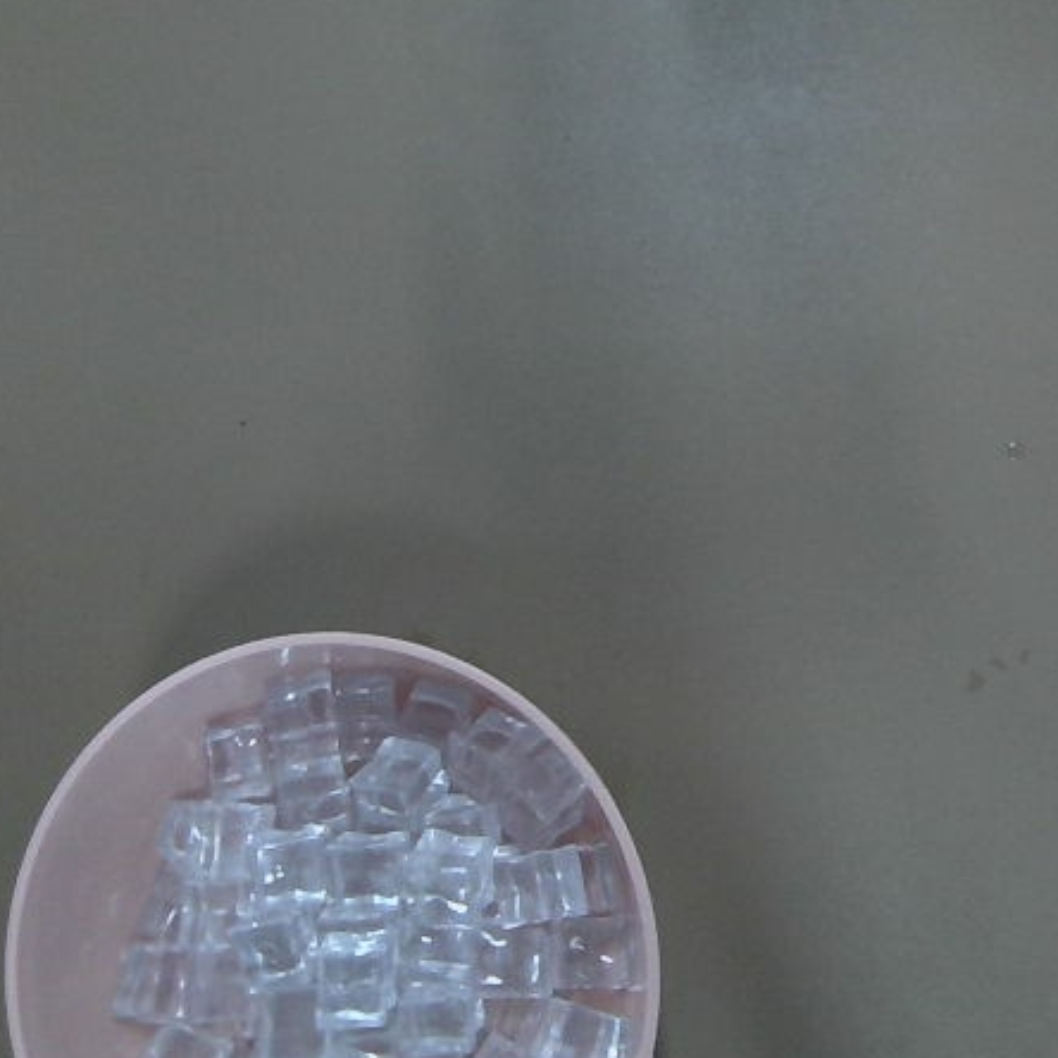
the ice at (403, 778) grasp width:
33 mm
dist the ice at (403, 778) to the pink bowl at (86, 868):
104 mm
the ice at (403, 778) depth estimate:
367 mm
